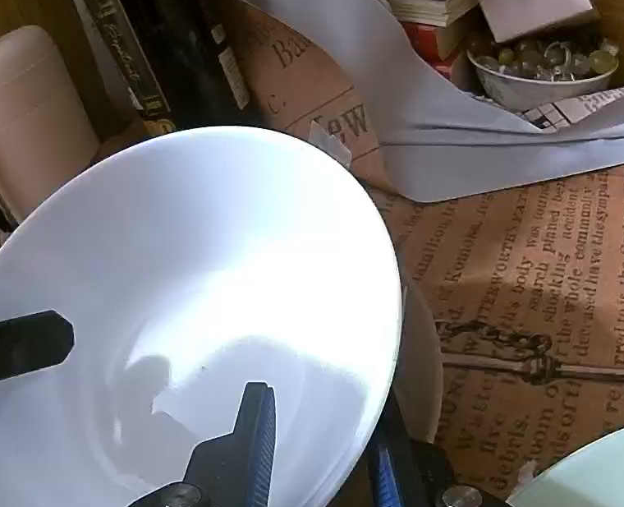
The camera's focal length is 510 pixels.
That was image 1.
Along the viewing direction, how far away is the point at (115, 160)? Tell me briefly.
Looks like 161 millimetres.
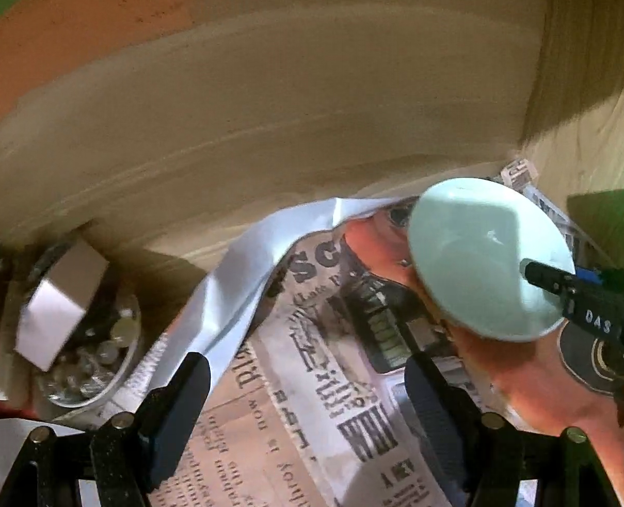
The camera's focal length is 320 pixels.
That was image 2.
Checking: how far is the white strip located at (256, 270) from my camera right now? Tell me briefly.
Somewhere near 202 millimetres.
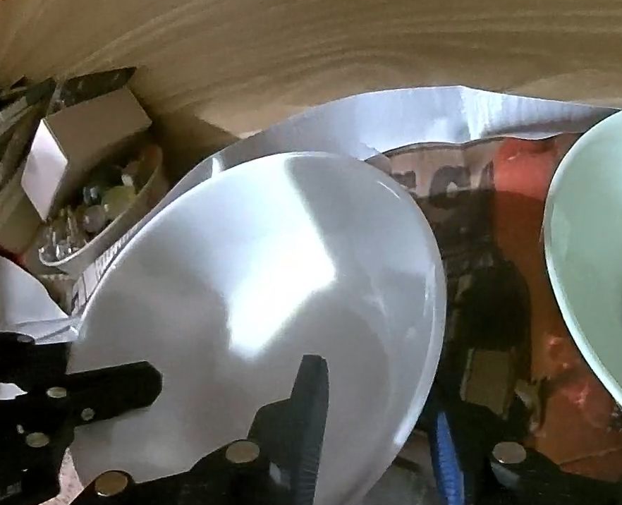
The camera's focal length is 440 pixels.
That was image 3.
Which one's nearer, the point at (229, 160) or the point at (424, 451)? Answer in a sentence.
The point at (424, 451) is in front.
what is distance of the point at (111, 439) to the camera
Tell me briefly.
134 millimetres from the camera.
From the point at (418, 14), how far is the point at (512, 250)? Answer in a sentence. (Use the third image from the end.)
I get 155 millimetres.
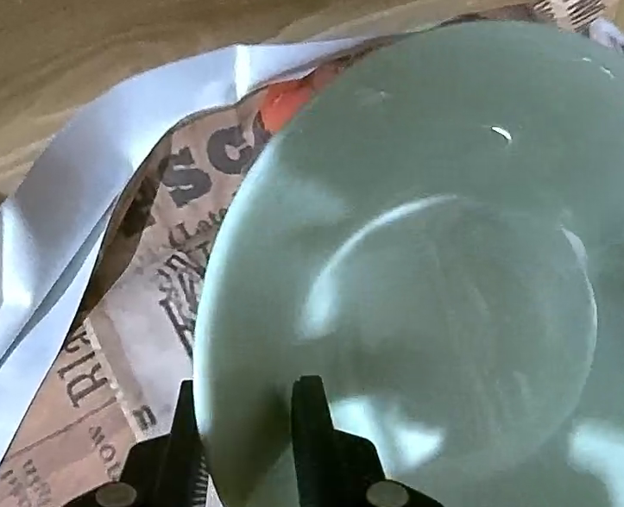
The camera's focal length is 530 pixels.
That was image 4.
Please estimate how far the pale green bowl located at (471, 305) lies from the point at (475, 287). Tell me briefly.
Roughly 5 millimetres.
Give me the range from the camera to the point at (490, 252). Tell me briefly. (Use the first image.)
Approximately 228 millimetres.
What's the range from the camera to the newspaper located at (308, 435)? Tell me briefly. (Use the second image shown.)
153 millimetres, roughly.
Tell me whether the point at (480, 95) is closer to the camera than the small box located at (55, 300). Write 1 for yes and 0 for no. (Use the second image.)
0
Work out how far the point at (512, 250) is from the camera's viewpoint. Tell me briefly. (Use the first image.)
Close to 226 millimetres.
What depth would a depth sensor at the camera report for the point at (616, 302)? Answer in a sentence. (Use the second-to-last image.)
That's 109 millimetres.
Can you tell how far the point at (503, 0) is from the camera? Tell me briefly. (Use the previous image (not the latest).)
Looks like 147 millimetres.
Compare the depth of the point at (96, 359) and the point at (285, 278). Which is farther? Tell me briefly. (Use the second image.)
Looks like the point at (285, 278).
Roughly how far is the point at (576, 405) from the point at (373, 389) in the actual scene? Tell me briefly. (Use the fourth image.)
Estimated: 62 millimetres.
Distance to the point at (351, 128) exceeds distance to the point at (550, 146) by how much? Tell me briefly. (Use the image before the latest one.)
Something like 31 millimetres.
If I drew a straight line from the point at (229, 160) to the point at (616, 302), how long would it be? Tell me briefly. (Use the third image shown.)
Somewhere around 173 millimetres.
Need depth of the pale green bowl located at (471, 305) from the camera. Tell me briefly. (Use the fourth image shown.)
Estimated at 138 millimetres.
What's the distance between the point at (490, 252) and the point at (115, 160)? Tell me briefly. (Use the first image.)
About 166 millimetres, straight-line.
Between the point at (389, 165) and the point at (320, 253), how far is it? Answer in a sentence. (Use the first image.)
I'd say 144 millimetres.
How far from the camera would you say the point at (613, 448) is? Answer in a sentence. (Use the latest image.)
The depth is 124 millimetres.
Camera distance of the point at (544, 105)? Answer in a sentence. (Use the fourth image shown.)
The camera is 114 millimetres from the point at (544, 105).
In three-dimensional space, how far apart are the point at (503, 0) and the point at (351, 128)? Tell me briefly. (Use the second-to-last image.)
Close to 94 millimetres.
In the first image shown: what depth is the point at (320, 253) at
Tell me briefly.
Depth: 151 millimetres.
